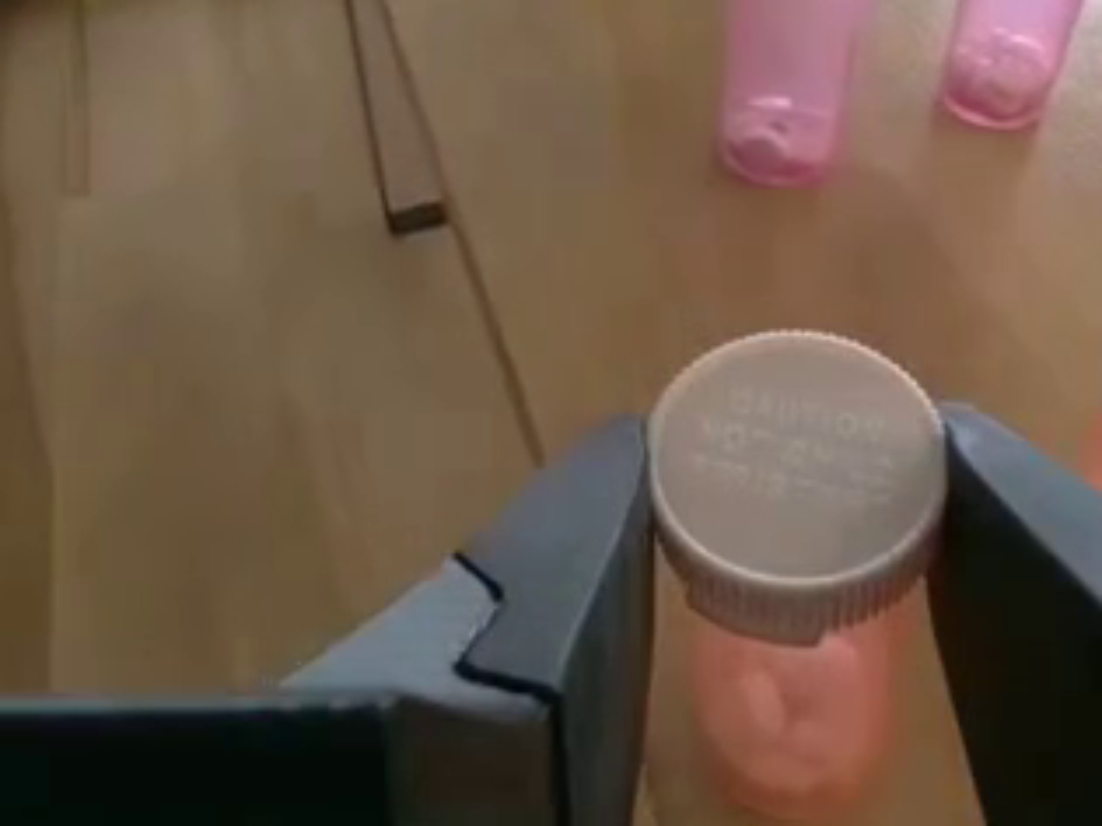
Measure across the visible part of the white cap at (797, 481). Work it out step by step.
Actual size ~ 2.8 cm
Edges: (797, 330), (797, 645)
Size in pixels = 645 - 330 = 315 px
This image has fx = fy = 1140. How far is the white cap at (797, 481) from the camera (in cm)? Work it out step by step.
Depth = focal length * actual size / size in pixels = 1140 * 2.8 / 315 = 10.1 cm
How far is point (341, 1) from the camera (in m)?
0.505
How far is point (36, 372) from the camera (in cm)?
35.3
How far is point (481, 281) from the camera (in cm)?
19.3
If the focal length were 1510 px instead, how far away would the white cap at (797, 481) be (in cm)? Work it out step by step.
Depth = focal length * actual size / size in pixels = 1510 * 2.8 / 315 = 13.4 cm
